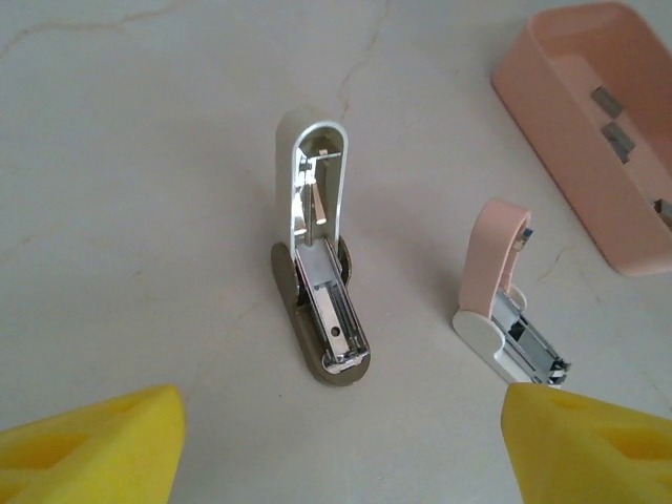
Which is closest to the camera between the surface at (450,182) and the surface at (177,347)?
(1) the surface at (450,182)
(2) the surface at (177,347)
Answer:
2
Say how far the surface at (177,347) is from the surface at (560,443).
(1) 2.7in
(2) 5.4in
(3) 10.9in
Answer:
2
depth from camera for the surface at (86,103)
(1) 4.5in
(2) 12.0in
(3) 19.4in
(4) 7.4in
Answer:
4
